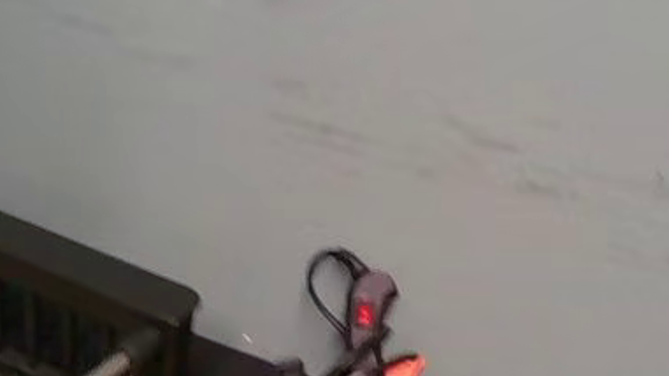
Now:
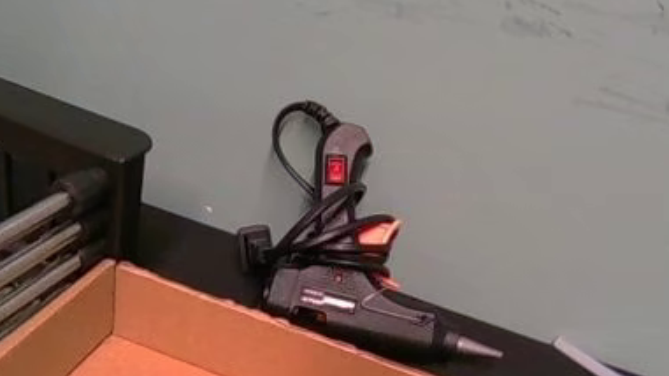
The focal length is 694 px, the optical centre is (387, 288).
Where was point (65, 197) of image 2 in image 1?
[125, 361]
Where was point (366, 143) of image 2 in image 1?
[392, 290]
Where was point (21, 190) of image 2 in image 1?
[83, 339]
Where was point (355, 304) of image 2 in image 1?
out of view
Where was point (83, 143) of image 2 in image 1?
[141, 305]
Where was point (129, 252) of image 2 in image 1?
out of view
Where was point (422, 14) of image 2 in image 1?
[443, 178]
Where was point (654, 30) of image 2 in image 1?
[653, 196]
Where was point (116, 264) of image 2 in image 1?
out of view
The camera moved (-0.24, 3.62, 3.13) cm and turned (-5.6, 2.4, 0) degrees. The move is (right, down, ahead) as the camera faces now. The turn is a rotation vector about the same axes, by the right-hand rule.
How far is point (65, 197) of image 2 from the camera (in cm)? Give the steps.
Match in image 1: (125, 361)
Lens distortion: small
Without the rotation = (125, 361) rotated by (5.6, -2.4, 0) degrees = (93, 294)
Shift in y = 294 - 197 = 97 px
Pixels from centre = 294 - 288 = 6 px
Depth = (focal length * move down - pixels from centre * move ahead) / shift = (694 * 3.62 - 6 * 3.13) / 97 = (2512.28 - 18.78) / 97 = 2493.5 / 97 = 25.7 cm
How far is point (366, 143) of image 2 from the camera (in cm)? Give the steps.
Match in image 1: (392, 290)
Lens distortion: small
Without the rotation = (392, 290) rotated by (5.6, -2.4, 0) degrees = (363, 222)
Shift in y = 222 - 143 = 79 px
Pixels from centre = 222 - 288 = -66 px
Depth = (focal length * move down - pixels from centre * move ahead) / shift = (694 * 3.62 - (-66) * 3.13) / 79 = (2512.28 - (-206.58)) / 79 = 2718.86 / 79 = 34.4 cm
